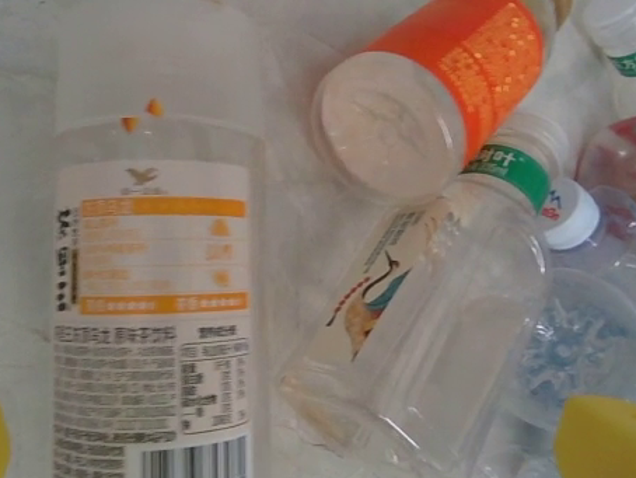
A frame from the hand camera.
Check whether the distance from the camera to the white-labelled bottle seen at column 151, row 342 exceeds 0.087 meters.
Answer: Yes
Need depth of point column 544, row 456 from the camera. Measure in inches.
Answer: About 12.0 inches
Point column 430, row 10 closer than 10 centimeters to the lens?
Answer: No
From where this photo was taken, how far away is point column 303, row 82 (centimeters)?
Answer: About 22.1 centimeters
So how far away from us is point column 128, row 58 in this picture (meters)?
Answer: About 0.128 meters
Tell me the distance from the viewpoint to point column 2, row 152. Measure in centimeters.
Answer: About 15.2 centimeters
